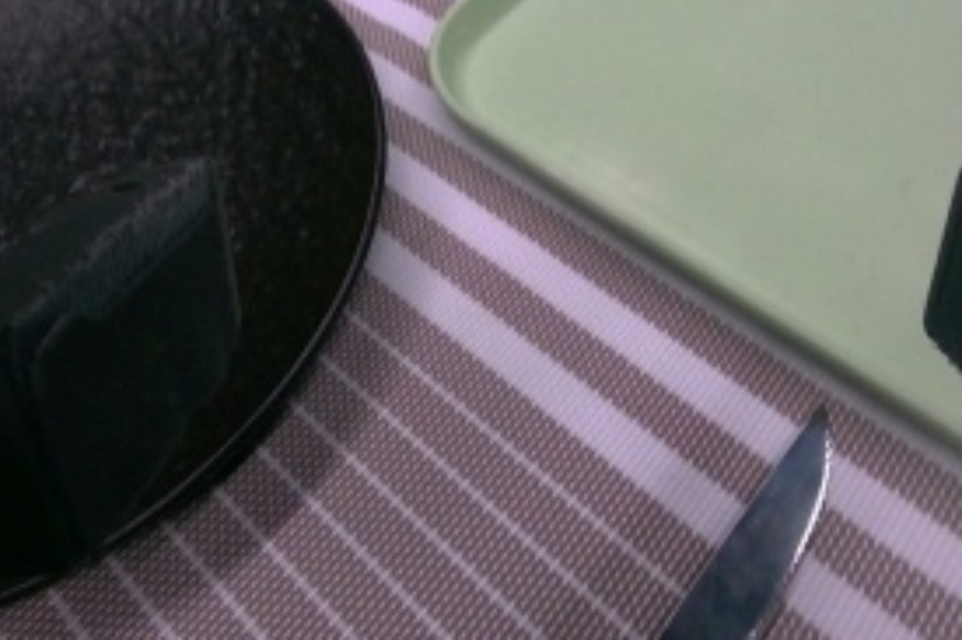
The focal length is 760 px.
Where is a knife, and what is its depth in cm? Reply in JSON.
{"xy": [764, 536], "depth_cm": 16.0}
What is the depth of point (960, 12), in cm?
23.3
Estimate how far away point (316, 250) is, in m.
0.189
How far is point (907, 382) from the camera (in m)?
0.175
